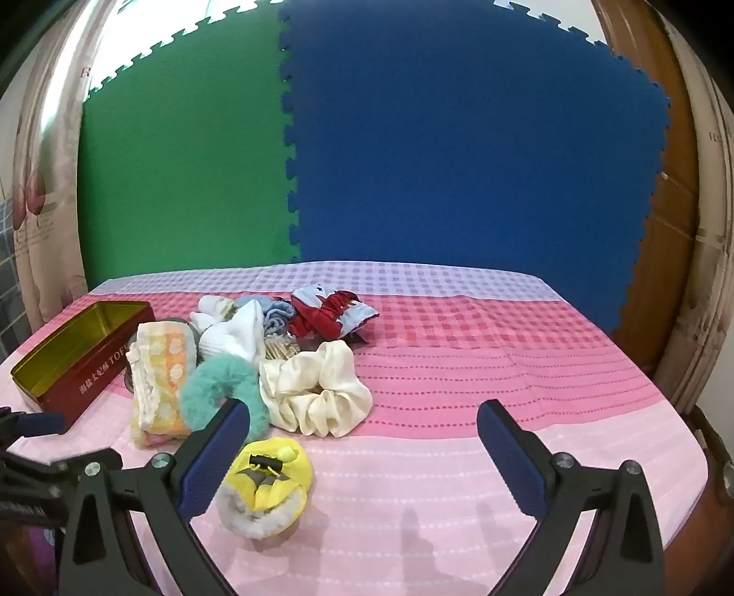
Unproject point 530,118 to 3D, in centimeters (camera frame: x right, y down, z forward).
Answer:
(38.9, -44.7, 44.2)

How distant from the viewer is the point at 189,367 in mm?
219

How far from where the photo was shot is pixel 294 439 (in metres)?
0.200

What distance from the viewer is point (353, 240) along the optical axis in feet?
1.974

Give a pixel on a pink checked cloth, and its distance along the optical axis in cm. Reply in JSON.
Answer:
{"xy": [504, 366], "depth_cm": 27.9}

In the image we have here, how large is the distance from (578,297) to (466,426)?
27.56 inches

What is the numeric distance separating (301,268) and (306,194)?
0.164m

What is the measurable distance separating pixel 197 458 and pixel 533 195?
73.0 cm

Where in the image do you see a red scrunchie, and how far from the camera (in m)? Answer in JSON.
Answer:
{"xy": [320, 312], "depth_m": 0.264}

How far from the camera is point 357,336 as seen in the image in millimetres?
331

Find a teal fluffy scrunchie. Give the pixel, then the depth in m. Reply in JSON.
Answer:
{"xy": [215, 390], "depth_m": 0.198}

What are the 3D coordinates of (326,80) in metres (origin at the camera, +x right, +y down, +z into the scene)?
(-0.072, -0.485, 0.435)

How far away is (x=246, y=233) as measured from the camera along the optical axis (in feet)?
1.959

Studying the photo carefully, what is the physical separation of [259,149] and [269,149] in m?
0.023

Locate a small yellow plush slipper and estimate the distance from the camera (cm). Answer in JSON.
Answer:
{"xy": [266, 491], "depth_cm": 12.4}

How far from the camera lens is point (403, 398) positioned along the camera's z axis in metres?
0.246

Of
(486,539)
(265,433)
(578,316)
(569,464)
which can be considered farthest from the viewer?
(578,316)

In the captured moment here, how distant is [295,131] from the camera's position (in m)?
0.497

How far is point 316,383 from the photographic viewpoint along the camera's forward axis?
21.4 cm

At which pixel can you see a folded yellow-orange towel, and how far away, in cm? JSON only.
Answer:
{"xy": [158, 380], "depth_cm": 19.1}

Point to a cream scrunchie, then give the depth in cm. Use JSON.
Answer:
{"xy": [317, 390], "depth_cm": 21.7}

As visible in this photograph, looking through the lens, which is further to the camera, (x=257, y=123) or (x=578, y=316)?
(x=257, y=123)

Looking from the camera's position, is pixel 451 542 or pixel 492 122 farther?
pixel 492 122
